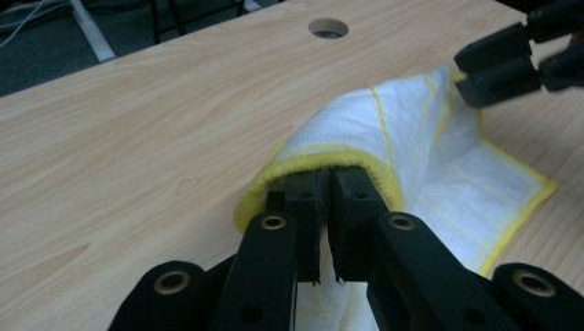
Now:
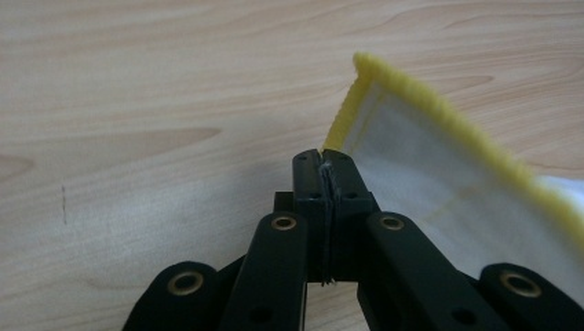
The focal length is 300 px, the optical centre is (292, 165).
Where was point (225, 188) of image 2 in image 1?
[96, 282]
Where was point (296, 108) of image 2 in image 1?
[144, 206]
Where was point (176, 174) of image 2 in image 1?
[61, 286]
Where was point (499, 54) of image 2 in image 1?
[297, 105]
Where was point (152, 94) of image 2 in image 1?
[38, 237]
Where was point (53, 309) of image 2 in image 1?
out of view
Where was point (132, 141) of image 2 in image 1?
[26, 275]
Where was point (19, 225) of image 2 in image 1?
out of view
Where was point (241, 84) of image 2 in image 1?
[102, 205]
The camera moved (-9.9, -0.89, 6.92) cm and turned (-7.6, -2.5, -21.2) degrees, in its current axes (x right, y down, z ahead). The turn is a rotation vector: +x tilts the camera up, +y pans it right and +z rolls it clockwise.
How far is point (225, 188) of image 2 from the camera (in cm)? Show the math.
Same point in image 1: (96, 282)
Lens distortion: small
Corrected for the turn = (96, 282) rotated by (7.6, 2.5, 21.2) degrees = (98, 165)
Disparity in x = 98 - 225 = -127 px
Pixels from centre = 98 - 292 = -194 px
Depth = (focal length * move right - pixels from centre * move ahead) / disparity = (300 * (-9.9) - (-194) * 6.92) / (-127) = (-2970 - (-1342.48)) / (-127) = -1627.52 / (-127) = 12.8 cm
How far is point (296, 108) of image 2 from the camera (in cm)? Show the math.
Same point in image 1: (144, 206)
Lens distortion: small
Corrected for the turn = (144, 206) rotated by (7.6, 2.5, 21.2) degrees = (162, 114)
Disparity in x = 162 - 296 = -134 px
Pixels from centre = 162 - 292 = -130 px
Depth = (focal length * move right - pixels from centre * move ahead) / disparity = (300 * (-9.9) - (-130) * 6.92) / (-134) = (-2970 - (-899.6)) / (-134) = -2070.4 / (-134) = 15.5 cm
